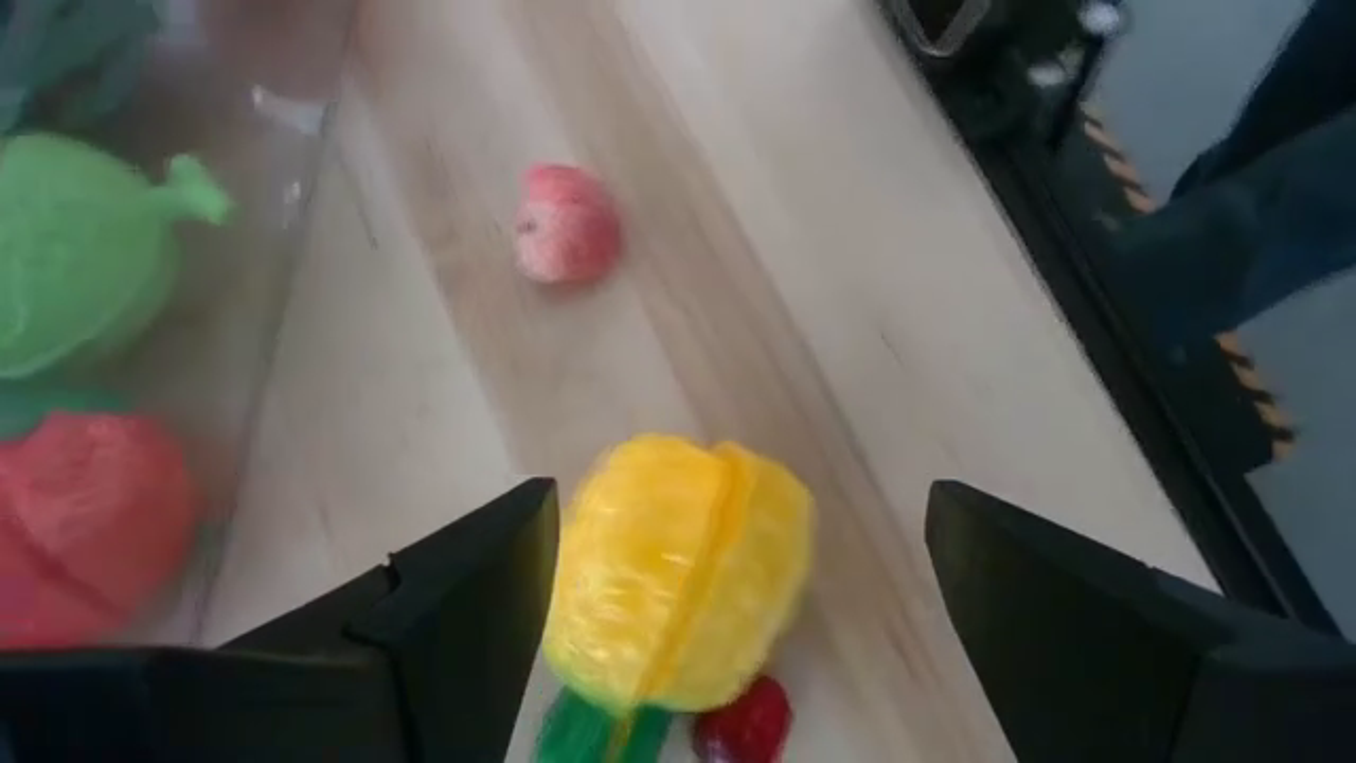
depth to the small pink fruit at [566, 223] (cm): 15.6
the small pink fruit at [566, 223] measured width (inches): 0.9
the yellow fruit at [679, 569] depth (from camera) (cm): 12.0
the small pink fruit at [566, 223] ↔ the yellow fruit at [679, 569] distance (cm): 8.2
